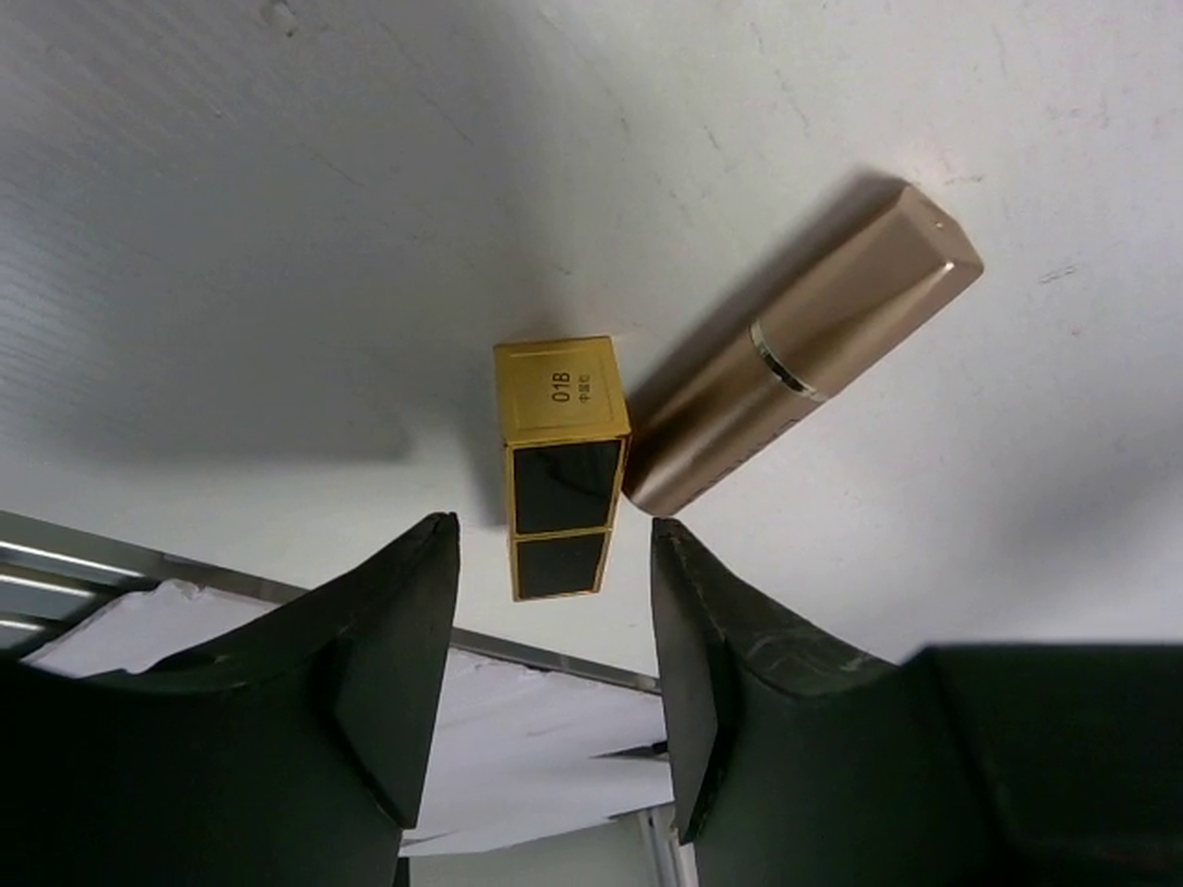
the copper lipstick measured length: 7.8 cm.
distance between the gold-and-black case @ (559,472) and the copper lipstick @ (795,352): 4.6 cm.
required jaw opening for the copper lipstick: 1.9 cm.
